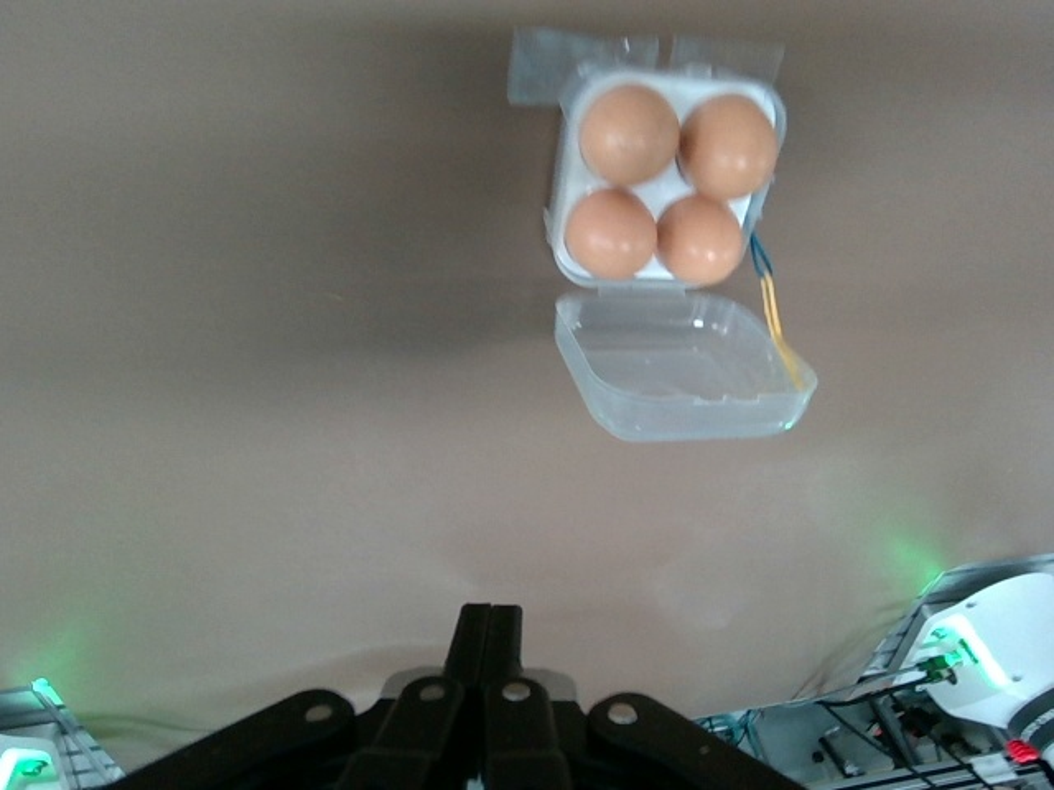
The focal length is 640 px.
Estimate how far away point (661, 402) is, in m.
0.244
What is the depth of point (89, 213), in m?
0.288
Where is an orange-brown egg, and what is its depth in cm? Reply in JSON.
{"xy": [610, 234], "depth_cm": 28.9}
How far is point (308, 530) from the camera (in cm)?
44.5
